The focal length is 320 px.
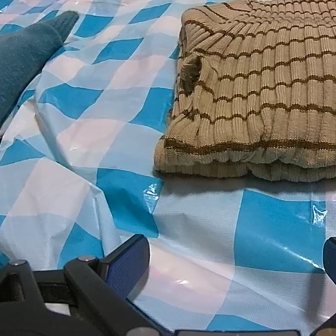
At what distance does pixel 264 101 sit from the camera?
0.203 metres

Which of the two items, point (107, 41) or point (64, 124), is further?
point (107, 41)

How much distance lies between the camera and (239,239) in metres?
0.182

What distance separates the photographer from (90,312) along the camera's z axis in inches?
3.06

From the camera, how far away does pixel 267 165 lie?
0.204 metres

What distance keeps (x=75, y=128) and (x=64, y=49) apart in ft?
0.733

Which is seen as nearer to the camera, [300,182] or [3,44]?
[300,182]

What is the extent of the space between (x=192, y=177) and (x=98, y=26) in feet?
1.288

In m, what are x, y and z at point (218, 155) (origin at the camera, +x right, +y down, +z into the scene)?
(0.031, -0.008, 0.195)

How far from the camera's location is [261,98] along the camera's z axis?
206 millimetres

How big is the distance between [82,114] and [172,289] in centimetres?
19.6

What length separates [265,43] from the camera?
9.73 inches

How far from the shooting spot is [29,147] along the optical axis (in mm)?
260

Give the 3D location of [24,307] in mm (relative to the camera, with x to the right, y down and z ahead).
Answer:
(-39, 35, 72)

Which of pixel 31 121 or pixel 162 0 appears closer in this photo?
pixel 31 121

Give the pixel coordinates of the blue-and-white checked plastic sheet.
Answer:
(242, 221)

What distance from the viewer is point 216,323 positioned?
0.513 ft

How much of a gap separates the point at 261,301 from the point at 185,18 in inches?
10.24
